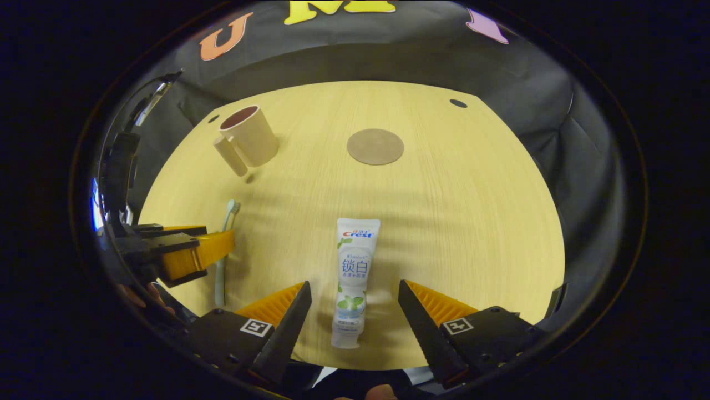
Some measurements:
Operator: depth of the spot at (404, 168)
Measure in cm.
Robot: 26 centimeters
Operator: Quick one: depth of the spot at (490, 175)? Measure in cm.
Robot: 25 centimeters
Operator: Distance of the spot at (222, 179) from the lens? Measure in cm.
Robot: 27 centimeters
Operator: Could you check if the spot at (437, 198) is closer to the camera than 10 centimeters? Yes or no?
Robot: no
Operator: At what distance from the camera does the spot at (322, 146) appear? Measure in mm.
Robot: 299 millimeters
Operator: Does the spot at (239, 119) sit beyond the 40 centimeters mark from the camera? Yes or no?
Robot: no
